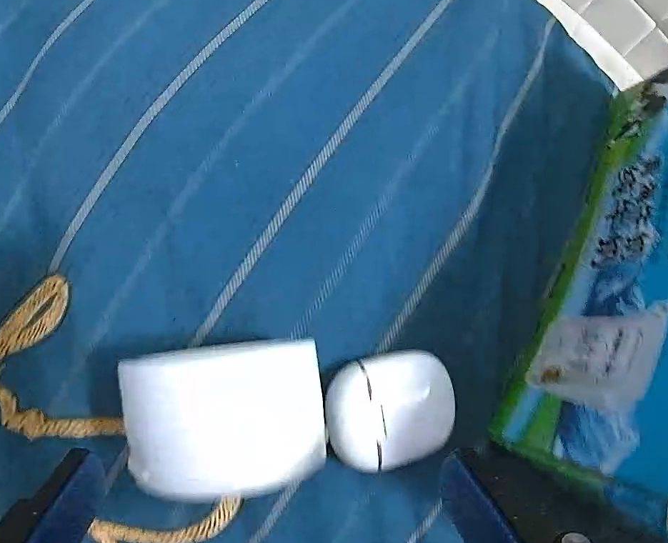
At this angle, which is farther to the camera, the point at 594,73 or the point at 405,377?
the point at 594,73

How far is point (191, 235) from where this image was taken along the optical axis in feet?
0.575

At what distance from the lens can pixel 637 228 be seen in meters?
0.180

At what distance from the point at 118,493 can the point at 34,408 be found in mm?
54

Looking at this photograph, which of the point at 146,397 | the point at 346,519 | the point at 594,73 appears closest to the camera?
the point at 146,397

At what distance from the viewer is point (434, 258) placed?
20.6 cm

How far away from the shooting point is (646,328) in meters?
0.148

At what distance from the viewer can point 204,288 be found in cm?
17.5

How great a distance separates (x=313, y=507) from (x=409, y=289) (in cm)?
10.7

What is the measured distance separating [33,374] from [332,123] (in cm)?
17.3

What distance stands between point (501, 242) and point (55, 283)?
212mm

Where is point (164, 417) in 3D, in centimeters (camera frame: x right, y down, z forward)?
(-5.8, 5.0, 13.9)

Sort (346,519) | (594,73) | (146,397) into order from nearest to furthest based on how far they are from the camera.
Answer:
1. (146,397)
2. (346,519)
3. (594,73)

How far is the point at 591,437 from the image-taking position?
150 mm

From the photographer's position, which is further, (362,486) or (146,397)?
(362,486)

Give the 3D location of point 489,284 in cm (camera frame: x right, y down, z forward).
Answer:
(7.8, 0.5, 21.4)

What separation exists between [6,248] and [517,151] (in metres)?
0.259

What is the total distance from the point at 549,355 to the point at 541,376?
0.037 ft

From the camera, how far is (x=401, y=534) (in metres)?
0.185

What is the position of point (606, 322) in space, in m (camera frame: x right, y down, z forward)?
(0.125, 0.019, 0.173)

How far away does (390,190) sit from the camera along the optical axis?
0.201m

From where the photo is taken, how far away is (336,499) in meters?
0.180
